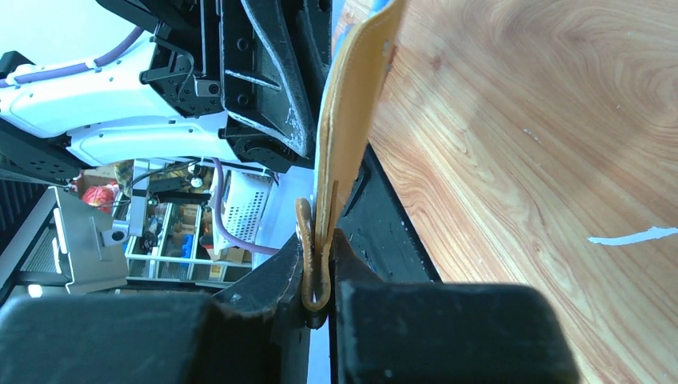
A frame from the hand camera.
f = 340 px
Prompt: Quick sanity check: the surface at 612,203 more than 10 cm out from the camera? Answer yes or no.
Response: yes

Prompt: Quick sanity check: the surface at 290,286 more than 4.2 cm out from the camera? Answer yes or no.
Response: yes

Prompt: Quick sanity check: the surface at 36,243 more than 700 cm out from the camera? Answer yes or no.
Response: no

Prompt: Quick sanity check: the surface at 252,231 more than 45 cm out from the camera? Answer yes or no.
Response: yes

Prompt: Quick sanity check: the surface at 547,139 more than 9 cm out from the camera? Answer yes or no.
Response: yes

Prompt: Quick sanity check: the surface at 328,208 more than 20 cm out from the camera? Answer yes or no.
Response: no

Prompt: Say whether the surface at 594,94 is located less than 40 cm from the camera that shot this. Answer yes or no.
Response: yes

